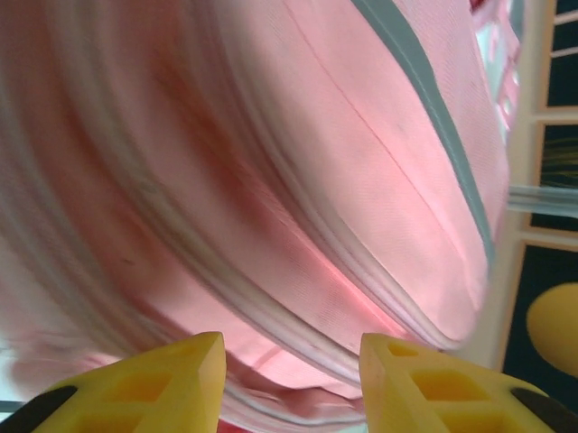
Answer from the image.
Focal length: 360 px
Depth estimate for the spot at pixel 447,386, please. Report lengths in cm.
approximately 7.2 centimeters
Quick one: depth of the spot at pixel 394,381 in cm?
approximately 6.6 centimeters
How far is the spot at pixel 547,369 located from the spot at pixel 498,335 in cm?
approximately 9.2 centimeters
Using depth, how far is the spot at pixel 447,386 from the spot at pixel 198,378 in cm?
approximately 5.0 centimeters
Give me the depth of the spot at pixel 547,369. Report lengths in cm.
approximately 65.6 centimeters
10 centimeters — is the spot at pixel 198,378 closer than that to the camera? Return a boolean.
true
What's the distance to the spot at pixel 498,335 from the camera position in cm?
approximately 71.3 centimeters
